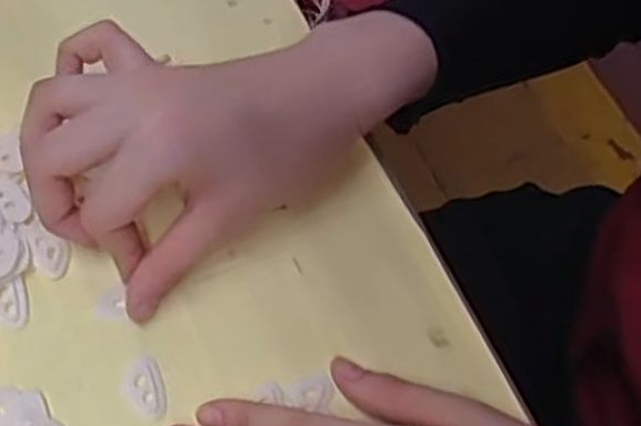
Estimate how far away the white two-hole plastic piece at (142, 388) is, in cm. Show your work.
Opposite edges: (139, 357), (158, 420)
Real size ≈ 2.6 cm
Apparent size = √((158 − 139)² + (420 − 357)²) = 66 px
Focal length ≈ 880 px
Depth = focal length × real size / apparent size = 880 × 2.6 / 66 = 34.7 cm
